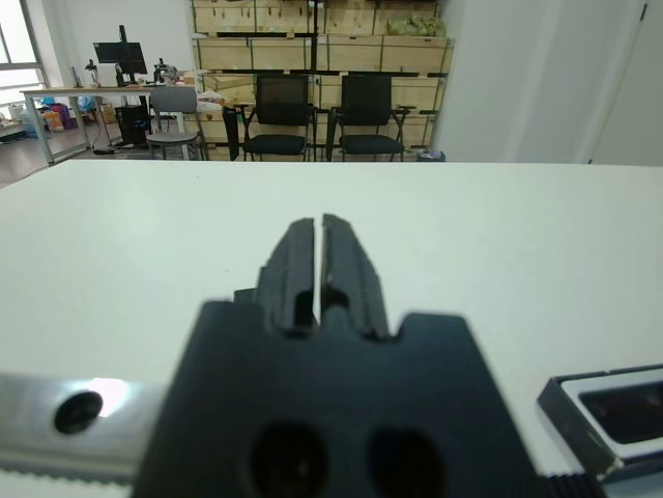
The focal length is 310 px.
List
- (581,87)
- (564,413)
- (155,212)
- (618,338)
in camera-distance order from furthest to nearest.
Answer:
(581,87) > (155,212) > (618,338) > (564,413)

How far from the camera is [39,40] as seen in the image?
335.4 cm

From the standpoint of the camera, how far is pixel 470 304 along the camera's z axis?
25.1 cm

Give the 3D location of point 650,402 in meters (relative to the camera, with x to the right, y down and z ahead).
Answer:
(0.180, 0.081, 0.154)

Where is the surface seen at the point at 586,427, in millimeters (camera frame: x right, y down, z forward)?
(136, 88, 147)

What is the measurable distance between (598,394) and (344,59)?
2.908m

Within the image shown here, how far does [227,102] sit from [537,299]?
2922 mm

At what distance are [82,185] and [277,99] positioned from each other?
2.226 meters

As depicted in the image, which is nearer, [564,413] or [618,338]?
[564,413]

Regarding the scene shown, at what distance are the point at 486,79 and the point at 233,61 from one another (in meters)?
2.077

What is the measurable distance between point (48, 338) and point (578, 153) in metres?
3.126

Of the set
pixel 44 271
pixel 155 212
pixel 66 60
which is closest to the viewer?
pixel 44 271

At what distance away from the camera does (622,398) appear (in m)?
0.158

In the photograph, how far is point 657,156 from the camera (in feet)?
5.711

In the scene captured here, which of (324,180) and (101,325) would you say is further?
(324,180)

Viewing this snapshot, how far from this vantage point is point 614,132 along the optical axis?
205.6 centimetres

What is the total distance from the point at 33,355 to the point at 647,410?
36.9cm

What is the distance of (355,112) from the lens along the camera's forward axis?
7.905 feet

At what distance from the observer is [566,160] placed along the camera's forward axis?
91.62 inches

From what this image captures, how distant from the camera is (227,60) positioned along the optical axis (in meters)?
2.690

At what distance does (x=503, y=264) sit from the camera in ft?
0.994

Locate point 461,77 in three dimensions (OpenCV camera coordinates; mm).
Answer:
(1138, -1330, 2341)

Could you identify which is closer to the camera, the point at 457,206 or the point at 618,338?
the point at 618,338
